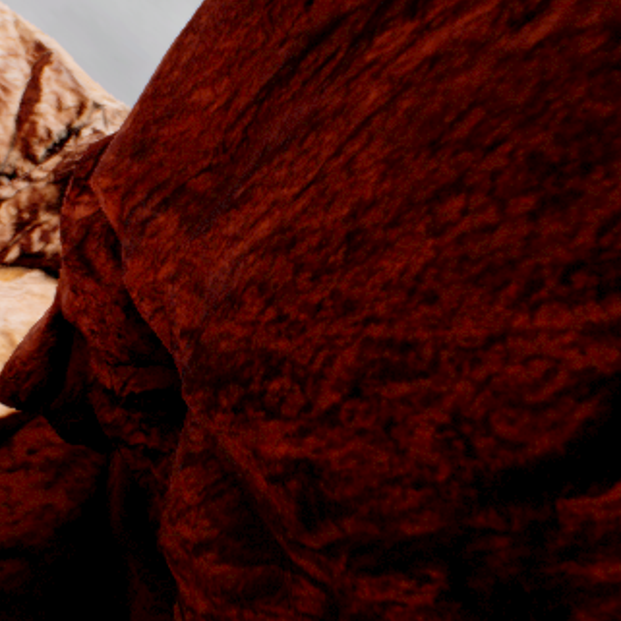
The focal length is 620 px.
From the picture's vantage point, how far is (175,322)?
5.05m

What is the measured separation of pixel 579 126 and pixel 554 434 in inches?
56.7

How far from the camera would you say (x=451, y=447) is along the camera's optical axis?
122 inches

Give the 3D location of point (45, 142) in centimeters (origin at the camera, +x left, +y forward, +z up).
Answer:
(1560, 3544, 991)

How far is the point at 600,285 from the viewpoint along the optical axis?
2797 millimetres

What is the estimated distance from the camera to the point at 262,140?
4.63m

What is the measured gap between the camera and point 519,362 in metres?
2.91

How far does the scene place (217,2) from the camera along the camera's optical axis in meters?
5.41

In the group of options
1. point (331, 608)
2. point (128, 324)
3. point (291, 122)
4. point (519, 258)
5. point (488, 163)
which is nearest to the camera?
point (519, 258)

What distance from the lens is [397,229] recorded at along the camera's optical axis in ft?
11.1

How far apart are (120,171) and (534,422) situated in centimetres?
459

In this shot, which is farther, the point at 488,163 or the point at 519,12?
the point at 519,12

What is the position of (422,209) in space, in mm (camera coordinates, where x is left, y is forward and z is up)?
(-593, 3318, 540)

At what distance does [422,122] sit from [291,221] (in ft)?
3.17

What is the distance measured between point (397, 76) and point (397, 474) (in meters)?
2.38

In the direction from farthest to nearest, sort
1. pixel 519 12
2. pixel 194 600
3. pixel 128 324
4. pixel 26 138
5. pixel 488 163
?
pixel 26 138 → pixel 128 324 → pixel 194 600 → pixel 519 12 → pixel 488 163

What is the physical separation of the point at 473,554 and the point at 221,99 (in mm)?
3905

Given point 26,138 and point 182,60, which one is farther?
point 26,138

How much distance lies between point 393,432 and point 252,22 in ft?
11.6

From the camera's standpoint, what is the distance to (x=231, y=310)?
3.96m

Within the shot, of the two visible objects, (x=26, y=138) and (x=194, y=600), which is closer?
(x=194, y=600)

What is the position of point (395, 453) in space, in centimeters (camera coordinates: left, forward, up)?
(-44, 330, -75)

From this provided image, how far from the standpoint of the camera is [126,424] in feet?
36.0
